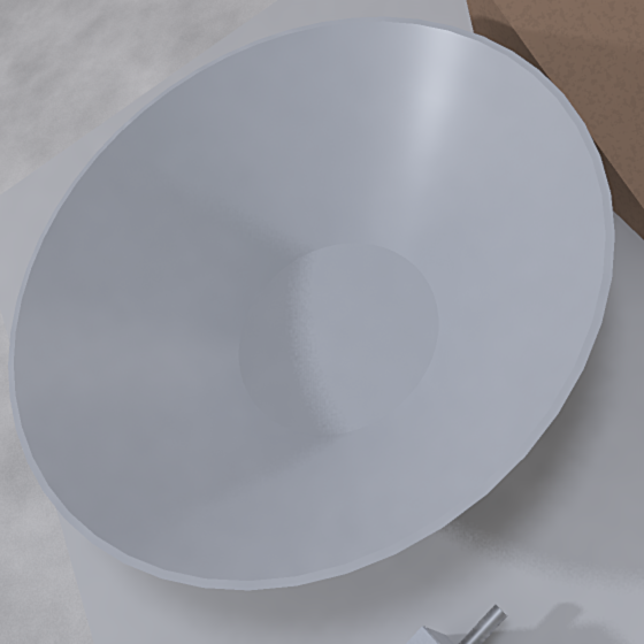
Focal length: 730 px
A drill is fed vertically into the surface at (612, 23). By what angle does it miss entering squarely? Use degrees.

27

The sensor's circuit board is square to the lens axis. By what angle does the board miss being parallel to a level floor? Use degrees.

34

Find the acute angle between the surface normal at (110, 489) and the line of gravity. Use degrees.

47

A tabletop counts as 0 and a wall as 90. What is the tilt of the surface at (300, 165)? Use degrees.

44

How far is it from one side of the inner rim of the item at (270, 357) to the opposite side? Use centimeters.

23

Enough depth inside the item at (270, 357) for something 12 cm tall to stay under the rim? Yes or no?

No.

